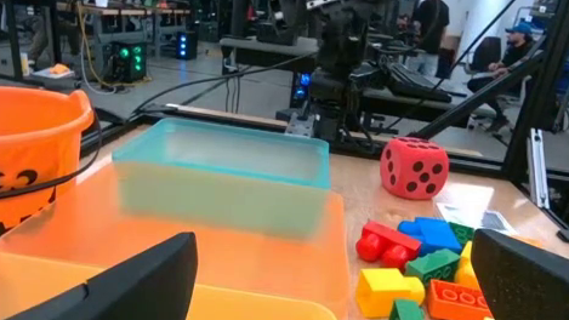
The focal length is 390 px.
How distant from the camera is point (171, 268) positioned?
0.294 feet

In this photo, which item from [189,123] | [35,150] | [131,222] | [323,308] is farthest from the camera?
[189,123]

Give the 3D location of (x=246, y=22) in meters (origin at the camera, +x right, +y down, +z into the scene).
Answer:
(-0.109, -0.403, 1.173)

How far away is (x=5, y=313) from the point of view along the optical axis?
0.279 metres

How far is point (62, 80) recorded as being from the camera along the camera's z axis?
4.095m

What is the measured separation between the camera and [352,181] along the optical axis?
25.17 inches

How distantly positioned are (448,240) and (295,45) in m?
0.864

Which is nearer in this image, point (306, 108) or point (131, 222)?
point (131, 222)

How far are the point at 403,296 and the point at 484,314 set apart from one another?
0.075 metres

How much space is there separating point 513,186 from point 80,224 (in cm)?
70.3

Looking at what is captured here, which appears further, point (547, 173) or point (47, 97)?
point (547, 173)

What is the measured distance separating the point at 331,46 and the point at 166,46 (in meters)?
4.921

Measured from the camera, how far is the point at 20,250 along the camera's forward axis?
12.50 inches

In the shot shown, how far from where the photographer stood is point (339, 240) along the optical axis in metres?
0.392

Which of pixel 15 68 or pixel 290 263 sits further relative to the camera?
pixel 15 68

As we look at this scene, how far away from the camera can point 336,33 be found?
0.598m

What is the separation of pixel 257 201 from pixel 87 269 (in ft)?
0.676

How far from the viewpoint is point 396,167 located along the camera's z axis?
0.601 meters

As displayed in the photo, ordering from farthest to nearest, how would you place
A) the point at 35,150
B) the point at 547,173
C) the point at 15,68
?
1. the point at 15,68
2. the point at 547,173
3. the point at 35,150

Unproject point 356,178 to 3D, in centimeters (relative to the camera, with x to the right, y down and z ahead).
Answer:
(12.0, 3.2, 65.2)

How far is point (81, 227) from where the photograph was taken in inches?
15.38

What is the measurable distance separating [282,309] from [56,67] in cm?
459.3

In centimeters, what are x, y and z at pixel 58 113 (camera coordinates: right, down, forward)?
(-22.1, -4.5, 39.2)
